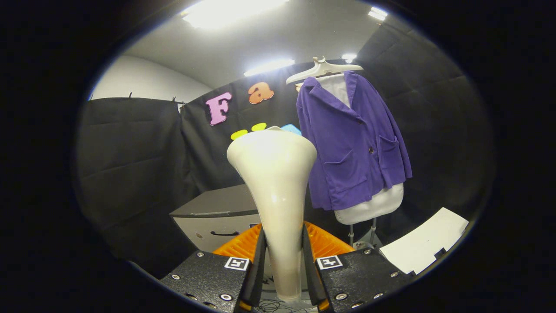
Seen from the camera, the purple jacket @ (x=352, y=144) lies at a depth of 49 cm.
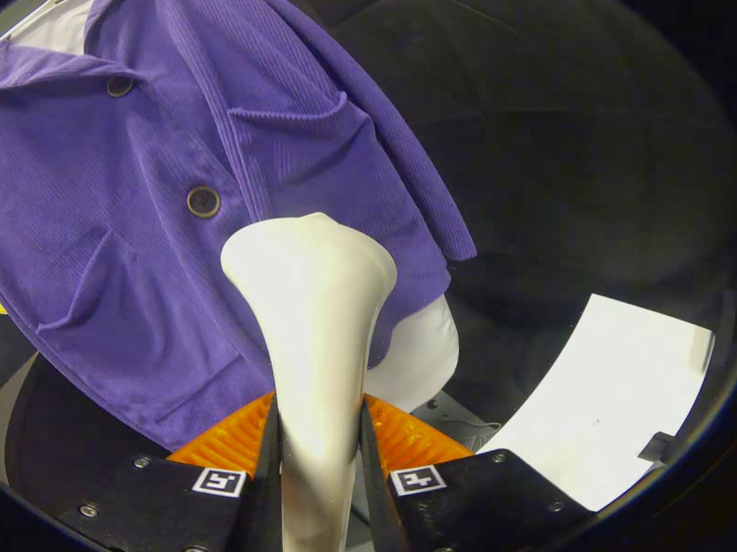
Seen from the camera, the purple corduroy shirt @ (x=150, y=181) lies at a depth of 14 cm.
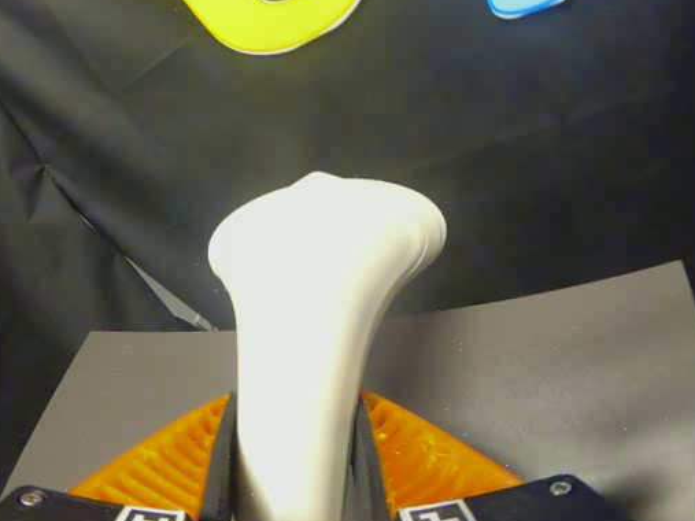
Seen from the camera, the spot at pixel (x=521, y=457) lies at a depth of 18 cm.
